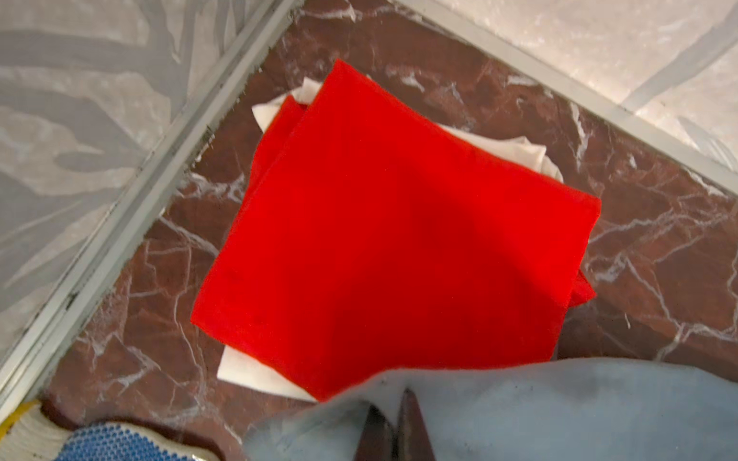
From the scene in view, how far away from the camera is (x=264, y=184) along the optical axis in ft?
0.768

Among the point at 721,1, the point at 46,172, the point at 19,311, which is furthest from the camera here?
the point at 19,311

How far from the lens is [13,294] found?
0.294 metres

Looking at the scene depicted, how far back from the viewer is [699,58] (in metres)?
0.248

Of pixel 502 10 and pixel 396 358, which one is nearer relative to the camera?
pixel 396 358

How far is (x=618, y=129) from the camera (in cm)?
30.4

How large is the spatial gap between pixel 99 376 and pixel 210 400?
8.5 centimetres

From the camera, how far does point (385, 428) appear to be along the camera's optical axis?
0.078m

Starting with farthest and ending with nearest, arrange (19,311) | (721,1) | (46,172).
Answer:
(19,311) > (46,172) > (721,1)

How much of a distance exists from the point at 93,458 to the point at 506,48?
480mm

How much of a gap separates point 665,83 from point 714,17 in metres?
0.064

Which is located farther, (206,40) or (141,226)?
(206,40)

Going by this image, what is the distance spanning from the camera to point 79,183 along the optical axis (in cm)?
29.7

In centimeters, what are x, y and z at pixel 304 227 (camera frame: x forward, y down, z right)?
(23.0, -0.2, -4.4)

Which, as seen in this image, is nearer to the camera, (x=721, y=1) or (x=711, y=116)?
(x=721, y=1)

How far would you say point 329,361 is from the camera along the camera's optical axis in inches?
8.63

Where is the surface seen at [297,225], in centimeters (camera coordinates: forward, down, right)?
(23.1, -0.4, -4.9)

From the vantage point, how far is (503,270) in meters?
0.227

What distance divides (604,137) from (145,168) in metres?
0.458

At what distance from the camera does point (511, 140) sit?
0.290 m

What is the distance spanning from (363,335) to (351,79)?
0.579ft

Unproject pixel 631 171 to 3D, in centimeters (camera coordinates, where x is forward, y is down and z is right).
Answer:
(29.0, -5.3, 25.4)

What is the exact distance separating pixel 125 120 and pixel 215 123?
78mm
